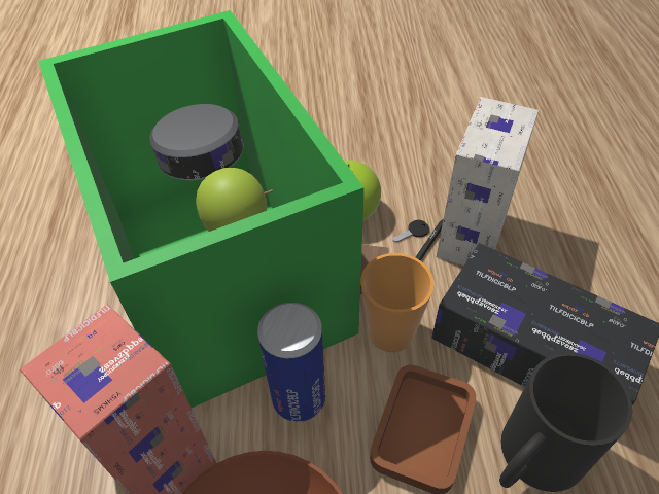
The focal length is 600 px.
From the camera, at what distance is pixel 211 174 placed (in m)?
0.543

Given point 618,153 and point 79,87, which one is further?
point 618,153

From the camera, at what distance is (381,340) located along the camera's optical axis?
23.89 inches

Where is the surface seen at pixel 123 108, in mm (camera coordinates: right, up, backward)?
(-224, 150, -652)

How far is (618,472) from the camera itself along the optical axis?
0.543 metres

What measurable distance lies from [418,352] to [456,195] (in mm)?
168

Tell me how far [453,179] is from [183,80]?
313 millimetres

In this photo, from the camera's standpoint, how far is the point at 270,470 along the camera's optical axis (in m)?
0.526

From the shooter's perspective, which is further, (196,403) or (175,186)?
(175,186)

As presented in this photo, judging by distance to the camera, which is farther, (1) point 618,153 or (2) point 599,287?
(1) point 618,153

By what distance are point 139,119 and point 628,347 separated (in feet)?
1.815

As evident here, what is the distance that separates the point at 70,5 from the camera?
3.552ft

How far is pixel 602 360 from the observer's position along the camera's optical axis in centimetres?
54.1

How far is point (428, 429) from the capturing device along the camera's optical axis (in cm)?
56.8

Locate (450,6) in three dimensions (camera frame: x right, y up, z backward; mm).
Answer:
(213, 423, -1056)

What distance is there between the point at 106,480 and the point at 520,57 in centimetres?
83.0

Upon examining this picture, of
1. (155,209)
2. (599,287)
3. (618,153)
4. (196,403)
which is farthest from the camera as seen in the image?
(618,153)

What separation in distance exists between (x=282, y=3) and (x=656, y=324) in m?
0.819

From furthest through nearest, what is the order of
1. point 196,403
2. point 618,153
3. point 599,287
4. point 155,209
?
point 618,153
point 155,209
point 599,287
point 196,403

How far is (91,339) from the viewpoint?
402 mm

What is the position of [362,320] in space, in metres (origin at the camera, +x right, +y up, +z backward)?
(0.036, -0.080, -0.650)

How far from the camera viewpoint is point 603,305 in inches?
22.78

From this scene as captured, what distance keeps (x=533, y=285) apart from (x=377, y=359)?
0.570 feet
